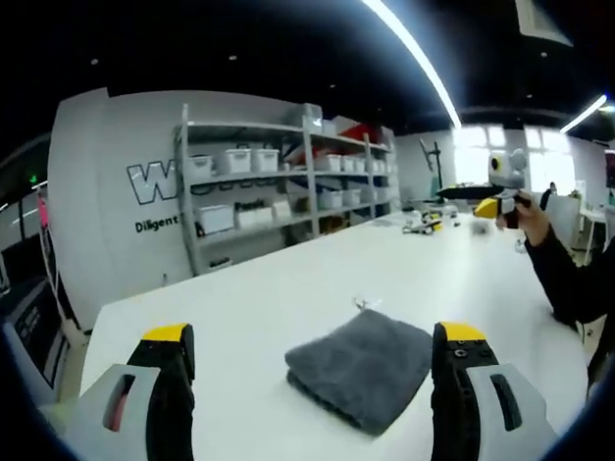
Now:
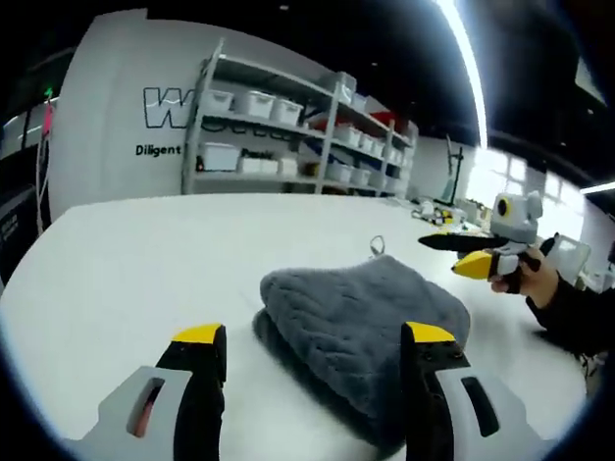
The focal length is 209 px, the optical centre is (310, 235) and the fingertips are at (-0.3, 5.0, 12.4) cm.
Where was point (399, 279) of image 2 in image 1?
[372, 328]
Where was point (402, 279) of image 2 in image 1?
[374, 327]
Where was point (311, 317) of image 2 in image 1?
[315, 371]
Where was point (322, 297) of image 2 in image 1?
[320, 357]
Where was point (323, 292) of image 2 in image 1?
[320, 354]
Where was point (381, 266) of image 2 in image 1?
[361, 320]
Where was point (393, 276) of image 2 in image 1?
[368, 326]
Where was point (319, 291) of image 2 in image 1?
[317, 354]
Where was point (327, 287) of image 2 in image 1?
[322, 350]
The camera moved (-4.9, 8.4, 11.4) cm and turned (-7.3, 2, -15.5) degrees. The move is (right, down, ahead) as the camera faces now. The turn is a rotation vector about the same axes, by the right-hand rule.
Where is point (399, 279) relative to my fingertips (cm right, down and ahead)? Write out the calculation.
Same point in image 1: (372, 328)
Lens distortion: small
Without the rotation = (372, 328) rotated by (7.3, -2, 15.5) degrees = (339, 309)
Parallax in x = 339 - 399 = -60 px
Pixels from centre = 339 - 310 = 29 px
Depth = (focal length · move right - pixels from centre · move ahead) / parallax = (209 · (-4.9) - 29 · 11.4) / (-60) = (-1024.1 - 330.6) / (-60) = -1354.7 / (-60) = 22.6 cm
Right of the camera ≈ 10.4 cm
Down from the camera ≈ 5.1 cm
Offset = (right, down, depth) - fingertips = (10.4, 5.1, 22.6) - (-0.3, 5.0, 12.4) = (10.7, 0.1, 10.2) cm
If I closed now, would that point be between the fingertips? no
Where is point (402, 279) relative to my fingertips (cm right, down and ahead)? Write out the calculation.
Same point in image 1: (374, 327)
Lens distortion: small
Without the rotation = (374, 327) rotated by (7.3, -2, 15.5) degrees = (341, 308)
Parallax in x = 341 - 402 = -61 px
Pixels from centre = 341 - 310 = 31 px
Depth = (focal length · move right - pixels from centre · move ahead) / parallax = (209 · (-4.9) - 31 · 11.4) / (-61) = (-1024.1 - 353.4) / (-61) = -1377.5 / (-61) = 22.6 cm
Right of the camera ≈ 10.8 cm
Down from the camera ≈ 5.2 cm
Offset = (right, down, depth) - fingertips = (10.8, 5.2, 22.6) - (-0.3, 5.0, 12.4) = (11.1, 0.2, 10.2) cm
If I closed now, would that point be between the fingertips? no
